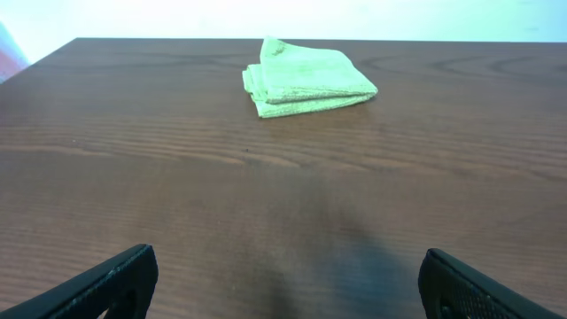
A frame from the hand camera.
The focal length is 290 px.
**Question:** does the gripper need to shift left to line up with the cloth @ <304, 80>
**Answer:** No.

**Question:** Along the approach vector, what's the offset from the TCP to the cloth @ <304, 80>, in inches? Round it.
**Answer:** About 12 inches.

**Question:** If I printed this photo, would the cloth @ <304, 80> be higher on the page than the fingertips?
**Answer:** Yes.

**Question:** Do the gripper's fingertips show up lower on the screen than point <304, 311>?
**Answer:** No.

